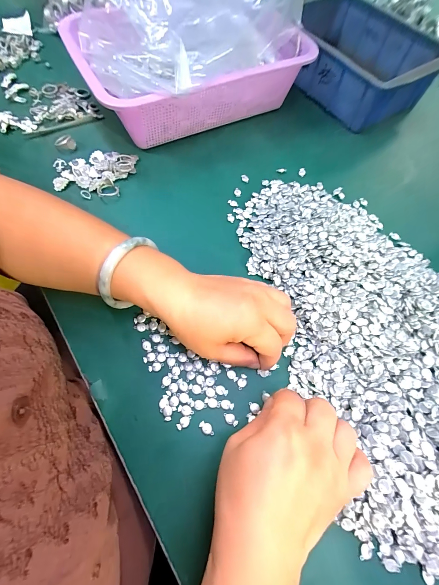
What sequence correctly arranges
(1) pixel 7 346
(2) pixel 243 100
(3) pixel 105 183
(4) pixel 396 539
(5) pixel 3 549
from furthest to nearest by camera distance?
(2) pixel 243 100 > (3) pixel 105 183 > (4) pixel 396 539 > (1) pixel 7 346 > (5) pixel 3 549

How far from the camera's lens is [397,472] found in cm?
19.9

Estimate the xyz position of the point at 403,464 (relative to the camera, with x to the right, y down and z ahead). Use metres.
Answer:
(0.140, 0.132, 0.200)

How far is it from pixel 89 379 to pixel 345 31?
0.731 meters

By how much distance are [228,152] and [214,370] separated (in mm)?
299

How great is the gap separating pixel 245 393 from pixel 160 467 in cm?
9.3

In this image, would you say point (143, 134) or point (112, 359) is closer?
point (112, 359)

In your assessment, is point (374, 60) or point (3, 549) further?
point (374, 60)

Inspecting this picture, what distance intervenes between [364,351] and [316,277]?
83 millimetres

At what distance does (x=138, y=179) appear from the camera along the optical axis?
0.347m

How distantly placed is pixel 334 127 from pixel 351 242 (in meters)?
0.254

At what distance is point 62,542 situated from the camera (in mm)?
128

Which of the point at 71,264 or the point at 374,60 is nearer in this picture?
the point at 71,264

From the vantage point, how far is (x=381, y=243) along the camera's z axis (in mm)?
300

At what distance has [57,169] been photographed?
1.112 ft

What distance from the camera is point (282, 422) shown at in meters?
0.174

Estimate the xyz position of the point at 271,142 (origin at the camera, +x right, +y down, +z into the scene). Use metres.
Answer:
(0.078, -0.226, 0.391)

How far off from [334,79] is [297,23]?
0.295ft

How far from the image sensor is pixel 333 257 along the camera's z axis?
270 mm

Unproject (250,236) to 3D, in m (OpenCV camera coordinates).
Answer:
(0.037, -0.066, 0.309)

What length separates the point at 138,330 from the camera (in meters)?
0.262

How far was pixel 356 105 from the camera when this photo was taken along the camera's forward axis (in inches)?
14.94

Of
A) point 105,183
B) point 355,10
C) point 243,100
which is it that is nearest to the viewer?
point 105,183
